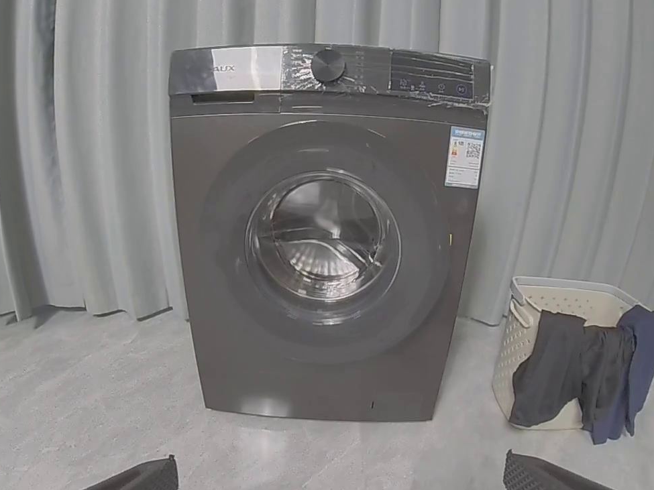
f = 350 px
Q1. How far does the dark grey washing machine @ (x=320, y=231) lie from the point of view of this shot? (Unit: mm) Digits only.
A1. 658

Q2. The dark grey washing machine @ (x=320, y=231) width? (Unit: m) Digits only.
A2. 0.575

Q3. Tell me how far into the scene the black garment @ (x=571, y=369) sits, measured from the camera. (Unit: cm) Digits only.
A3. 67.5

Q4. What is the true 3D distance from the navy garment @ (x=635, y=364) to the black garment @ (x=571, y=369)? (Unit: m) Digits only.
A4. 0.192

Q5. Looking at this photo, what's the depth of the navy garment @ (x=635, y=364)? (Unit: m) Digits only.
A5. 0.661

